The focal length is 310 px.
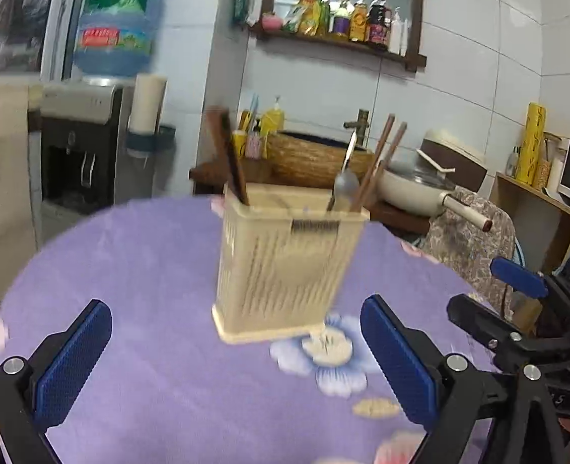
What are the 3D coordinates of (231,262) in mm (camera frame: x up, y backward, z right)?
(-29, -288, -50)

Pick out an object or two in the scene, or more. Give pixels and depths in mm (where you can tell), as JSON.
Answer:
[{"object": "cream plastic utensil basket", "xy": [283, 270], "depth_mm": 299}, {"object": "metal spoon", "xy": [344, 182], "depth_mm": 350}, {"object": "purple flowered cloth", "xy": [157, 275], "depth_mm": 391}, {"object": "water dispenser", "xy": [87, 144]}, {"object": "pan", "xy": [419, 184], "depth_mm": 866}]

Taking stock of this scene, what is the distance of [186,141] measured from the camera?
0.98 meters

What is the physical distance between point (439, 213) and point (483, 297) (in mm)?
443

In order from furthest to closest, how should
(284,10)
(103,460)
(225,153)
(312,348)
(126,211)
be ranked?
(284,10) → (126,211) → (312,348) → (225,153) → (103,460)

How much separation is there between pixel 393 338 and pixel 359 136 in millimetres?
1216

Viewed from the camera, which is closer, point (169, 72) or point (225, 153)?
point (225, 153)

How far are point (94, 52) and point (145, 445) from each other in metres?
0.96

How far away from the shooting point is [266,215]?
26.1 centimetres

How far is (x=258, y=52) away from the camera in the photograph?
1198mm

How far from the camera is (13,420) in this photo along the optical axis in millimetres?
37

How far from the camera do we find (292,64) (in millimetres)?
1203

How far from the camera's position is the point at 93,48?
25.72 inches

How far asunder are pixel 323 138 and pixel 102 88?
0.86 metres

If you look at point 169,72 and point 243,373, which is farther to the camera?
point 169,72

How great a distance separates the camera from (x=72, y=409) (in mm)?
182

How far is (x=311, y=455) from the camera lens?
21.2cm

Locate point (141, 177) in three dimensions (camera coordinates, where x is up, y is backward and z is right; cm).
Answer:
(18.4, -95.8, -48.4)
